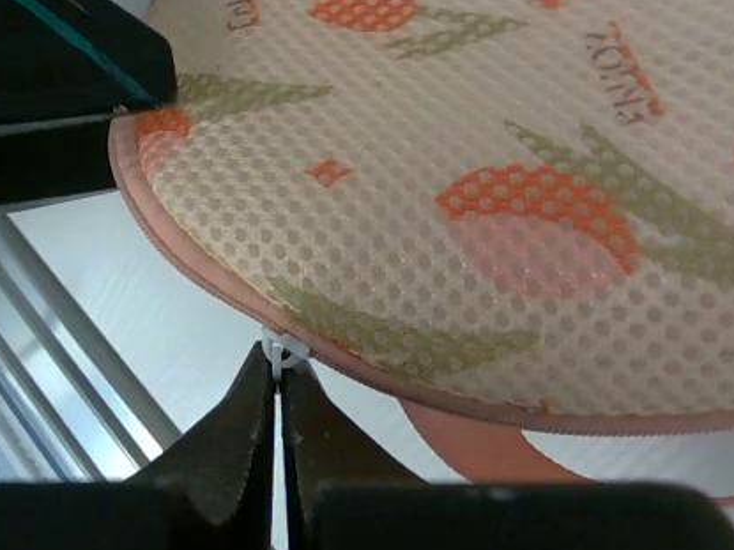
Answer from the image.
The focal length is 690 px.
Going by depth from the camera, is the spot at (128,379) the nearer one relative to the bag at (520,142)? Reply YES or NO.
NO.
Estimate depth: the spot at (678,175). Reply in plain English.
The spot at (678,175) sits 0.109 meters from the camera.
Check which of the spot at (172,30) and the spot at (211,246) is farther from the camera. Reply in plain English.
Of the spot at (172,30) and the spot at (211,246), the one farther from the camera is the spot at (172,30).
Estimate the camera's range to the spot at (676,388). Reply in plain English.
The spot at (676,388) sits 0.103 meters from the camera.
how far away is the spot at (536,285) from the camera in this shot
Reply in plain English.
The camera is separated from the spot at (536,285) by 0.108 meters.
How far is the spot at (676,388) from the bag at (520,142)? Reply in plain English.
The distance of the spot at (676,388) from the bag at (520,142) is about 0.044 meters.
